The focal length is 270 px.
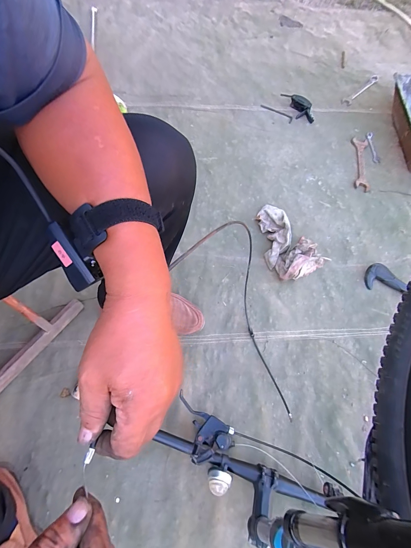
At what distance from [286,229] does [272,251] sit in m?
0.088

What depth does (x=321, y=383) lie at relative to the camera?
0.639 metres

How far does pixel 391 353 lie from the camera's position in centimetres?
29.8

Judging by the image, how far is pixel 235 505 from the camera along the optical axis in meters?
0.545

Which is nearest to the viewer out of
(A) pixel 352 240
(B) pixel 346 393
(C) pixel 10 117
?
(C) pixel 10 117

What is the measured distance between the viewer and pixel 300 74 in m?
1.086

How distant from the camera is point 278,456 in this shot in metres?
0.572

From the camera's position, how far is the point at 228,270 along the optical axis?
75.8cm

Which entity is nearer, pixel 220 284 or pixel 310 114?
pixel 220 284

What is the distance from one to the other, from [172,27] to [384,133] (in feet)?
3.568

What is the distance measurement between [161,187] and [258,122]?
858 mm

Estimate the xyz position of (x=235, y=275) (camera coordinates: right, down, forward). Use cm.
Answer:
(8.4, 0.5, 74.9)

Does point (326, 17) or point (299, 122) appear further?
point (326, 17)

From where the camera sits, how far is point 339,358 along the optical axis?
665mm

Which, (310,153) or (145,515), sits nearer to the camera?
(145,515)

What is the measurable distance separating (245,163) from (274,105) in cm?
32.7

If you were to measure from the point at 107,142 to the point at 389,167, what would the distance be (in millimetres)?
997

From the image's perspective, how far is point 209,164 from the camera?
0.902 m

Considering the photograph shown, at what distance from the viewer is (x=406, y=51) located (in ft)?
3.627

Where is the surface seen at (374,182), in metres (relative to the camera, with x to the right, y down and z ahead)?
(0.555, -0.301, 0.880)

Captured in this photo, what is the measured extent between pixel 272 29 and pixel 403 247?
3.722ft

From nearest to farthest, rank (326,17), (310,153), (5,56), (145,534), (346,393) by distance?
(5,56) < (145,534) < (346,393) < (310,153) < (326,17)

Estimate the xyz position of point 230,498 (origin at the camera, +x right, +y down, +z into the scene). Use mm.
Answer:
(50, 457, 548)
